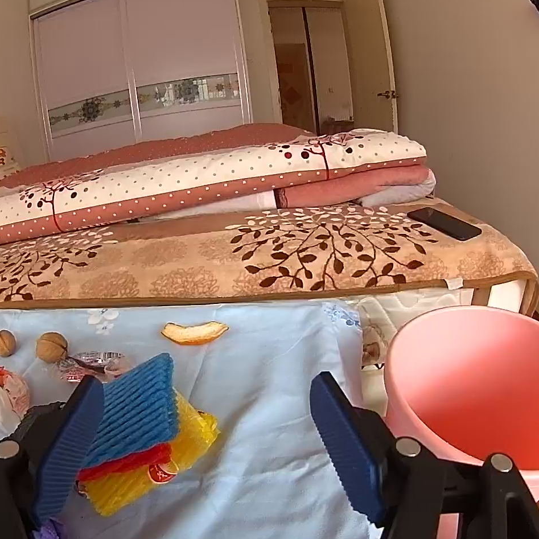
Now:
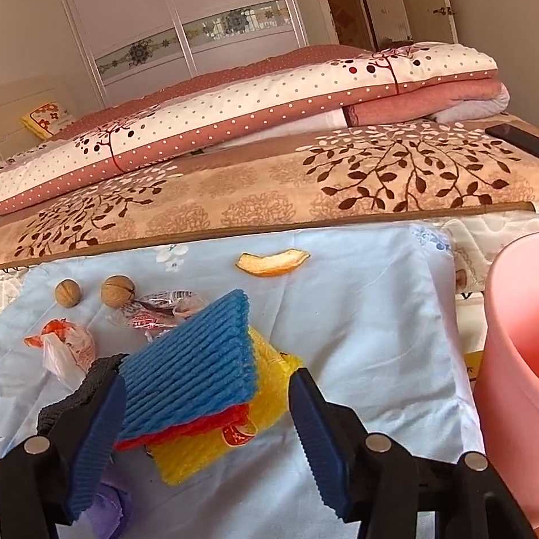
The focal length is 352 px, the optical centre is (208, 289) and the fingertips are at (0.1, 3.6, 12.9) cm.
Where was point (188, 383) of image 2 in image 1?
[121, 425]
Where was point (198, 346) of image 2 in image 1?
[130, 396]
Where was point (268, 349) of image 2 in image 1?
[187, 407]
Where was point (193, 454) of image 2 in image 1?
[123, 489]
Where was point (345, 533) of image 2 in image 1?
out of view
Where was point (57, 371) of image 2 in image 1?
out of view
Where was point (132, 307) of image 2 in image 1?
[66, 363]
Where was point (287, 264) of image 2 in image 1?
[207, 335]
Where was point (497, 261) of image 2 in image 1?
[398, 334]
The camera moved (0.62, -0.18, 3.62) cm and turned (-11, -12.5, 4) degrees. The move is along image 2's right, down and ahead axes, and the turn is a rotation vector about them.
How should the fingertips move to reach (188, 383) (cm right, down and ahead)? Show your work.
Same point in image 1: (121, 425)
Lens distortion: too large to triangulate
Estimated depth ≈ 14.5 cm
Right of the camera = (x - centre x) · depth / focal length = (188 - 208) · 14.5 / 352 = -0.8 cm
Down from the camera = (y - centre y) · depth / focal length = (383 - 289) · 14.5 / 352 = 3.9 cm
From the fingertips = (right, down, depth) - fingertips = (-0.8, 3.9, 14.5) - (0.1, 3.6, 12.9) = (-0.9, 0.3, 1.6) cm
Between the fingers? maybe
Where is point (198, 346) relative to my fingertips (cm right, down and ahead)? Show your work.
Same point in image 1: (130, 396)
Lens distortion: too large to triangulate
Estimated depth ≈ 15.4 cm
Right of the camera = (x - centre x) · depth / focal length = (198 - 208) · 15.4 / 352 = -0.4 cm
Down from the camera = (y - centre y) · depth / focal length = (346 - 289) · 15.4 / 352 = 2.5 cm
From the fingertips = (right, down, depth) - fingertips = (-0.4, 2.5, 15.4) - (0.1, 3.6, 12.9) = (-0.5, -1.1, 2.5) cm
Between the fingers? no
